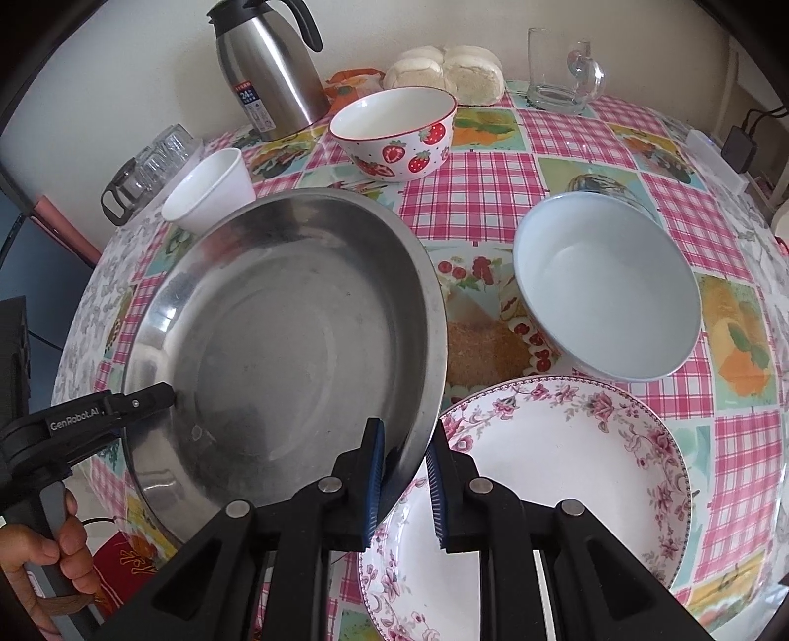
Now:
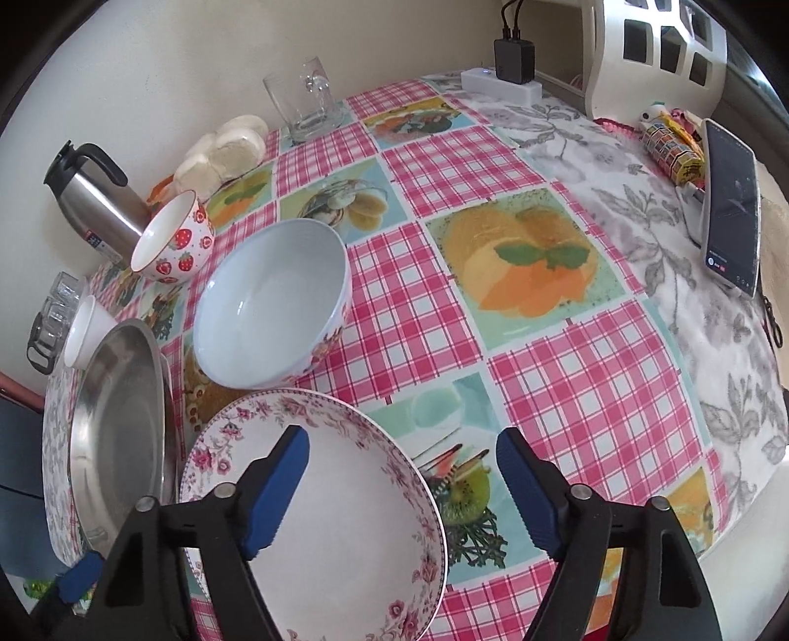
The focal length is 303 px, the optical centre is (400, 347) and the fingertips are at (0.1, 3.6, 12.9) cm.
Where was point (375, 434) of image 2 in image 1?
[672, 459]
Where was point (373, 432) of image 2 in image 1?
[672, 457]
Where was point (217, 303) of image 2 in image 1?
[545, 236]
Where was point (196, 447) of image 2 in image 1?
[449, 415]
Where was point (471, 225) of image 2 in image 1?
[717, 295]
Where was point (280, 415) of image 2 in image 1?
[575, 408]
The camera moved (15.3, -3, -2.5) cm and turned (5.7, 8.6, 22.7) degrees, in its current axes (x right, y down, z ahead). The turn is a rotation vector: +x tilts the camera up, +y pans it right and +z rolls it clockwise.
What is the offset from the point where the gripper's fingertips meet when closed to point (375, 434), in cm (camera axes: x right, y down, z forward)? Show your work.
Same point in image 1: (672, 459)
Lens distortion: too large to triangulate
Depth ≈ 14.6 cm
Right of the camera = (x - centre x) × depth / focal length = (375 - 400) × 14.6 / 303 = -1.2 cm
Down from the camera = (y - centre y) × depth / focal length = (434 - 347) × 14.6 / 303 = 4.2 cm
Offset = (right, down, depth) - fingertips = (-1.2, 4.2, 14.6) - (0.1, 3.6, 12.9) = (-1.3, 0.6, 1.7) cm
Between the fingers? maybe
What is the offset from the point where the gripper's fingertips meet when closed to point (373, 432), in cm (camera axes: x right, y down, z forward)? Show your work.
Same point in image 1: (672, 457)
Lens distortion: too large to triangulate
Depth ≈ 14.6 cm
Right of the camera = (x - centre x) × depth / focal length = (373 - 400) × 14.6 / 303 = -1.3 cm
Down from the camera = (y - centre y) × depth / focal length = (432 - 347) × 14.6 / 303 = 4.1 cm
Offset = (right, down, depth) - fingertips = (-1.3, 4.1, 14.6) - (0.1, 3.6, 12.9) = (-1.4, 0.5, 1.7) cm
Between the fingers? maybe
